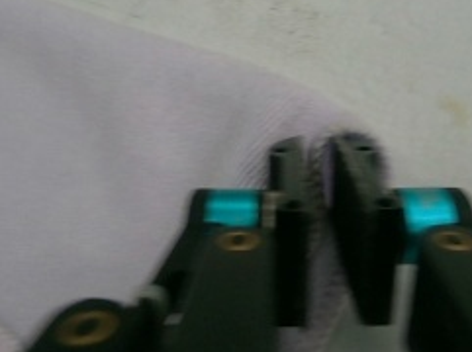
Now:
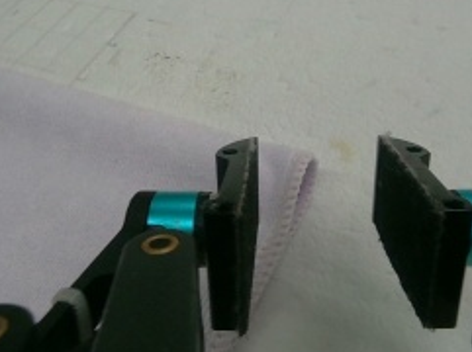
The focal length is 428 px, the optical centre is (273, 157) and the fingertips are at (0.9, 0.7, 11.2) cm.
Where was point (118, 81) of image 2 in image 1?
[178, 19]
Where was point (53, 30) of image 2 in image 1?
out of view
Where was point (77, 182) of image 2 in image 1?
[129, 136]
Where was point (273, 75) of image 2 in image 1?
[363, 15]
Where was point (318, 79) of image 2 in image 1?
[420, 22]
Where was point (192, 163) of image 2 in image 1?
[259, 115]
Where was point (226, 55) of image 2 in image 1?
out of view
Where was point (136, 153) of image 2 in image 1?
[194, 103]
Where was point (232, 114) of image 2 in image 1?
[314, 62]
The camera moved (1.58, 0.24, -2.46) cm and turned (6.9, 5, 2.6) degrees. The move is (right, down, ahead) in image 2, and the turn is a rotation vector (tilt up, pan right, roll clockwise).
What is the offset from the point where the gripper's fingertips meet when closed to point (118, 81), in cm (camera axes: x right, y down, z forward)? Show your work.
In image 1: (178, 19)
Lens distortion: small
Corrected for the turn = (178, 19) rotated by (-6.9, -5, -2.6) degrees = (136, 77)
Parallax in x = 136 - 118 = 18 px
Pixels from centre = 136 - 273 = -137 px
Depth = (focal length * move right - pixels from centre * move ahead) / parallax = (428 * 1.58 - (-137) * (-2.46)) / 18 = (676.24 - 337.02) / 18 = 339.22 / 18 = 18.8 cm
Right of the camera = (x - centre x) * depth / focal length = (118 - 273) * 18.8 / 428 = -6.8 cm
Down from the camera = (y - centre y) * depth / focal length = (81 - 157) * 18.8 / 428 = -3.3 cm
From the fingertips = (right, down, depth) - fingertips = (-6.8, -3.3, 18.8) - (0.9, 0.7, 11.2) = (-7.7, -4.0, 7.6) cm
Would closing now pinch that exact spot? no
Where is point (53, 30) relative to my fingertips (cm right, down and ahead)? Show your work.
In image 1: out of view, so can't triangulate
Depth: about 21.5 cm
Right of the camera: about -11.2 cm
Down from the camera: about -6.5 cm
From the fingertips = (right, down, depth) - fingertips = (-11.2, -6.5, 21.5) - (0.9, 0.7, 11.2) = (-12.1, -7.2, 10.3) cm
Would closing now pinch that exact spot? no
